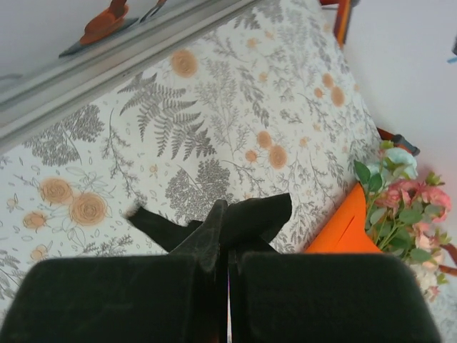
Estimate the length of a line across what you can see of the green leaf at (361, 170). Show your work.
Real size ≈ 4.5 cm
Opposite edges: (357, 161), (367, 181)
Apparent size = √((367 − 357)² + (181 − 161)²) = 22 px
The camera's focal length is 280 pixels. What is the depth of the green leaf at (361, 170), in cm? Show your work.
Distance from the camera = focal length × real size ÷ apparent size = 280 × 4.5 ÷ 22 = 57.3 cm
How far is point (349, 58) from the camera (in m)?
0.59
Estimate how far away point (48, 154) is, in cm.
32.1
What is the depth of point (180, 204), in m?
0.40
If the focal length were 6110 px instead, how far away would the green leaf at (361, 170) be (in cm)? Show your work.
Distance from the camera = focal length × real size ÷ apparent size = 6110 × 4.5 ÷ 22 = 1249.8 cm
